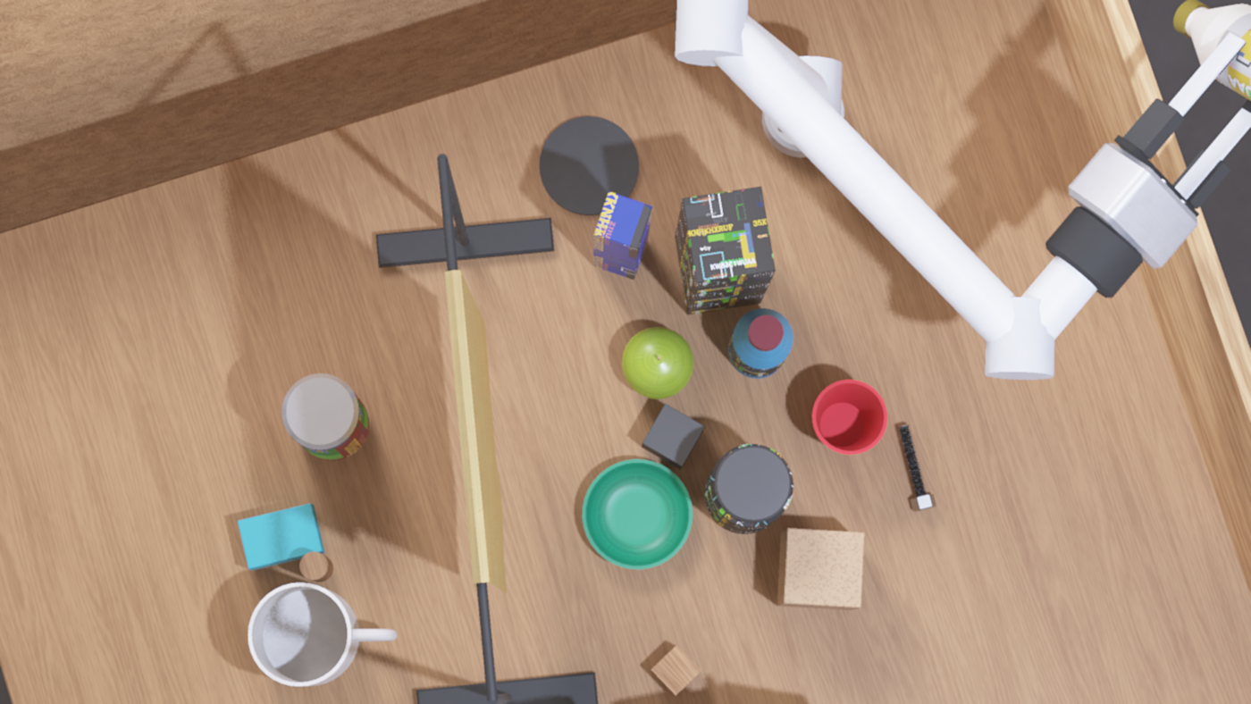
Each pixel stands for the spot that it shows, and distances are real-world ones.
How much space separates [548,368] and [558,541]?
0.157m

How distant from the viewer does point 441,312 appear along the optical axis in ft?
8.132

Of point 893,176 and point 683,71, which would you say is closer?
point 893,176

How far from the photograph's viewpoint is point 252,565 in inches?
95.22

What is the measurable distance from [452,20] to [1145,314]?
2.549 ft

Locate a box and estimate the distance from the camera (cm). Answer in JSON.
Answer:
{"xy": [820, 569], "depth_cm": 237.0}

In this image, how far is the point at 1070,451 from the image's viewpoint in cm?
247.2

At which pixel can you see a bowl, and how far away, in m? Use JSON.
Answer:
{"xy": [637, 514], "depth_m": 2.455}

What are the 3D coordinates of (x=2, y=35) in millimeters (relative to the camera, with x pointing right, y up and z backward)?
(-537, 273, -2350)

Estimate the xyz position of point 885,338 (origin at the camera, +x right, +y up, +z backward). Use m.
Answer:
(0.237, 0.013, -2.482)

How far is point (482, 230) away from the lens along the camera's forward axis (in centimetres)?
247.6

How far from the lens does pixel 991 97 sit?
2510 mm

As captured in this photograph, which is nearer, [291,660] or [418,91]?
[291,660]

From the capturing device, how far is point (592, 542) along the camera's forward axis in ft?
7.984

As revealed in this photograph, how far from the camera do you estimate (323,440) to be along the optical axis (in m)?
2.341

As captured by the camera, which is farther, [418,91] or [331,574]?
[418,91]

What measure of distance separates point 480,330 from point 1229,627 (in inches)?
29.01

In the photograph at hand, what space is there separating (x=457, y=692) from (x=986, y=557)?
489 millimetres

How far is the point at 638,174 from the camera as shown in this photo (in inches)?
98.29
